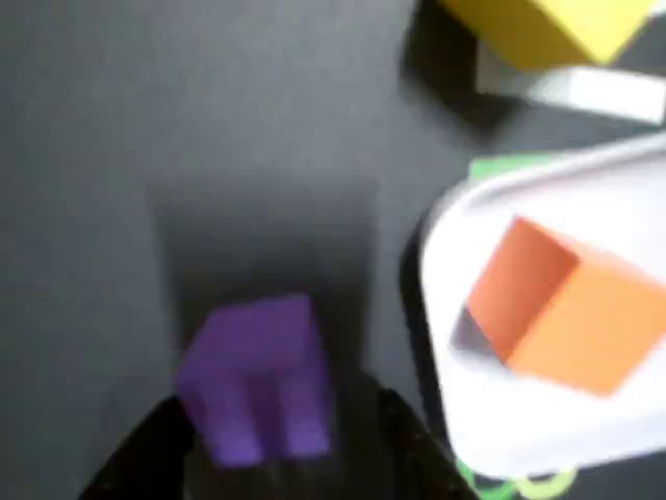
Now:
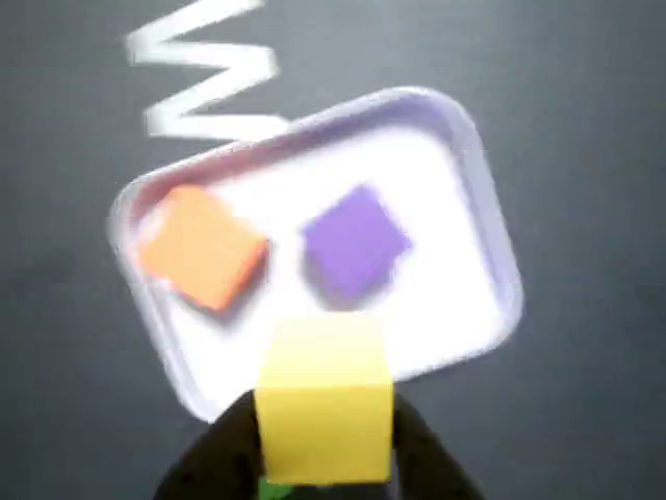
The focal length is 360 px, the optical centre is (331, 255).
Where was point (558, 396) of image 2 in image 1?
out of view
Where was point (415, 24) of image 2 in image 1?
out of view
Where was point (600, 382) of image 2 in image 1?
out of view
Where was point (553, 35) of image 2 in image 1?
out of view
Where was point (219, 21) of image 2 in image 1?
out of view
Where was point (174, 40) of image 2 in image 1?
out of view
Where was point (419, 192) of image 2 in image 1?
out of view
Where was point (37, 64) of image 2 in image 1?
out of view
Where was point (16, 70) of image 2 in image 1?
out of view
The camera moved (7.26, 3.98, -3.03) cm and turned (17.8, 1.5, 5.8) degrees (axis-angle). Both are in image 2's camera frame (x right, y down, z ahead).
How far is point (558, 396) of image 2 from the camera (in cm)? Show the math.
Match in image 1: out of view, so can't triangulate
Depth by eye ~ 14.8 cm
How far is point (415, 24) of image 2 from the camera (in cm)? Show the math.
Match in image 1: out of view, so can't triangulate
Depth by eye ~ 14.0 cm
